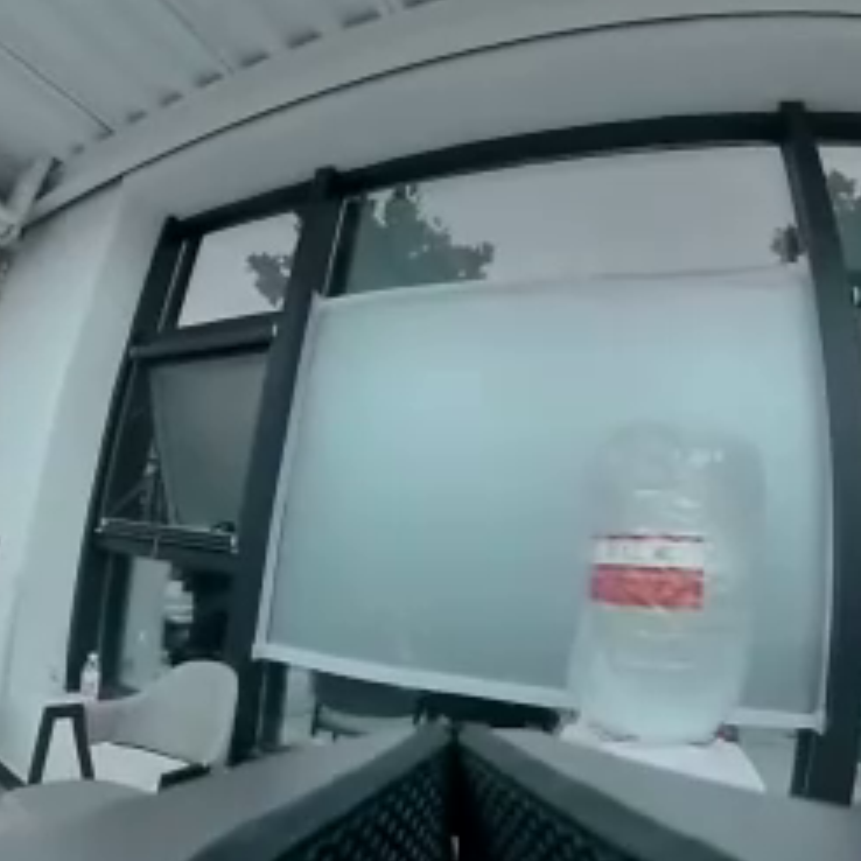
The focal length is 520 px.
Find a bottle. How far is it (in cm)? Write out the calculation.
Location: (659, 656)
Edge pixels: (591, 576), (748, 595)
Size in pixels = √((748 − 591)² + (595 − 576)²) = 158 px
Actual size ≈ 22.2 cm
Depth = focal length × actual size / size in pixels = 520 × 22.2 / 158 = 73.1 cm
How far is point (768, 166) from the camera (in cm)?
137.4
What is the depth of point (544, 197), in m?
1.632
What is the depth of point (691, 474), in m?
0.683
